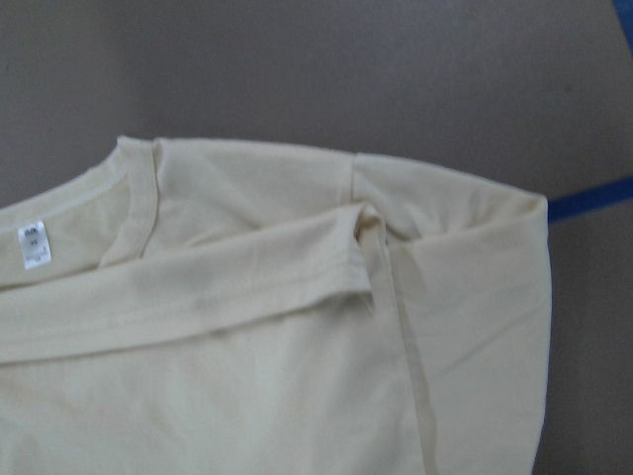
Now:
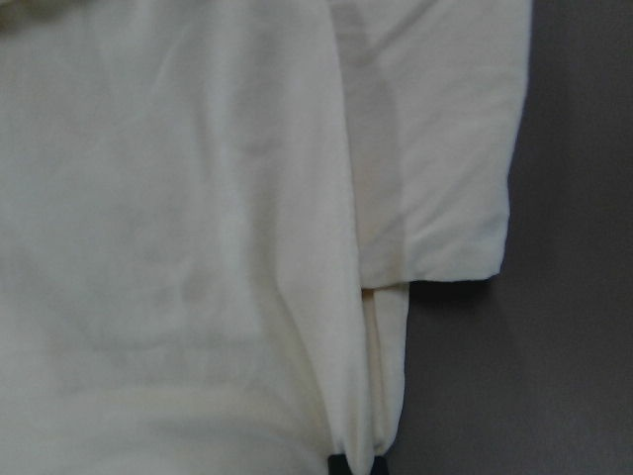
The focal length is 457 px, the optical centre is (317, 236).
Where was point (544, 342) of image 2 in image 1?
out of view
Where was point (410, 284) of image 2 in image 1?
out of view
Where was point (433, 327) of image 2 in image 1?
out of view
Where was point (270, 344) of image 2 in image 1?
out of view
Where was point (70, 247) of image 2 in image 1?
out of view
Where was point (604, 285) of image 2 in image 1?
out of view
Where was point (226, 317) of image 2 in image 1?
out of view
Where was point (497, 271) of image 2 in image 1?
out of view
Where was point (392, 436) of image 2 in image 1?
out of view
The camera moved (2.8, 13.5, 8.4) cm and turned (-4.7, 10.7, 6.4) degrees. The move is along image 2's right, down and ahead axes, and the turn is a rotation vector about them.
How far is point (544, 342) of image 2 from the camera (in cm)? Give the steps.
In image 1: out of view, so can't triangulate
Depth ≈ 16.0 cm
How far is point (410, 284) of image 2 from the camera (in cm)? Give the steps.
In image 1: out of view, so can't triangulate
Depth ≈ 16.0 cm
